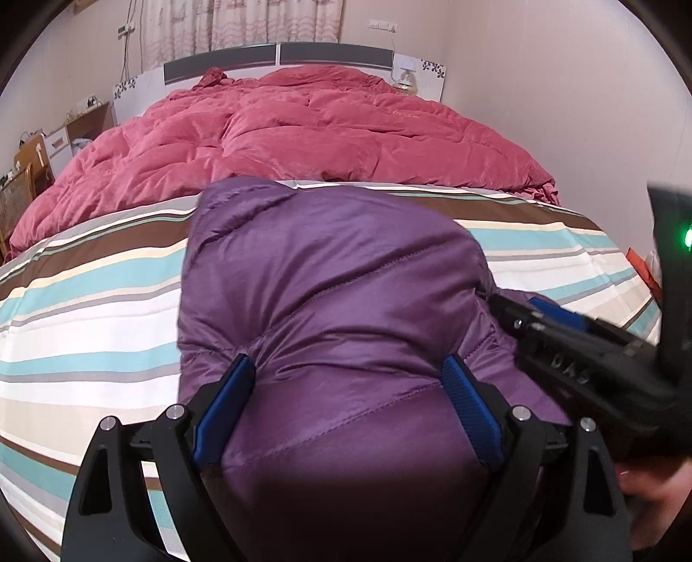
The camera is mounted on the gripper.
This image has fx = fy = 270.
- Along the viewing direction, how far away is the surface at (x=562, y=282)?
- 0.33 m.
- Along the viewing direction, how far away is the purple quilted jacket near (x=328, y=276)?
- 0.13 m.
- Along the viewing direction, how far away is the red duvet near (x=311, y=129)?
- 0.59 m.
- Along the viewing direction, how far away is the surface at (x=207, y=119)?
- 0.57 m.
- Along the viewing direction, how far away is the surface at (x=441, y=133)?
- 0.77 m.
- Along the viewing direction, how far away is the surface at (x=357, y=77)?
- 1.40 m.
